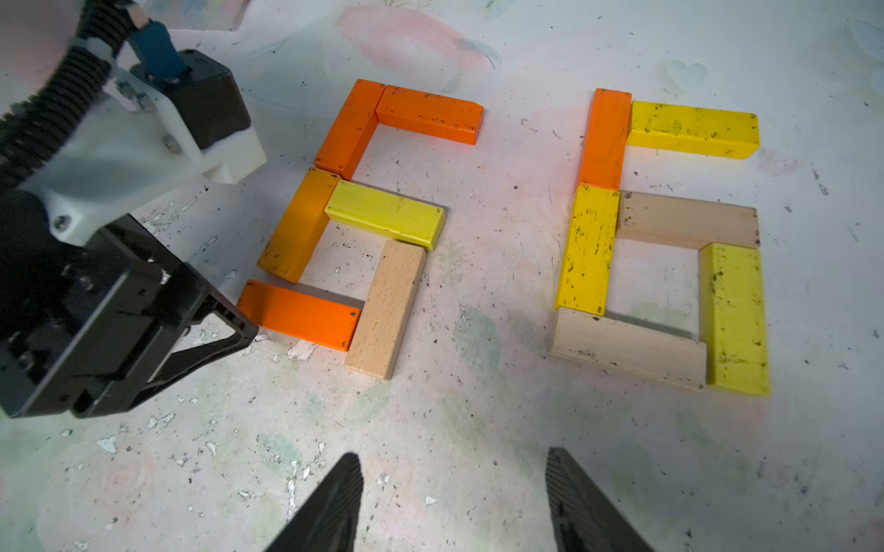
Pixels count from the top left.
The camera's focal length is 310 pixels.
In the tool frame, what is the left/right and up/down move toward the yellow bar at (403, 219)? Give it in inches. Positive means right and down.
-1.3, -1.0

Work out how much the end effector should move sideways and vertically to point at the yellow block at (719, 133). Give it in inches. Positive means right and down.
8.1, -3.1

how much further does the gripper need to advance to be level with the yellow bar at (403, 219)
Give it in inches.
6.6

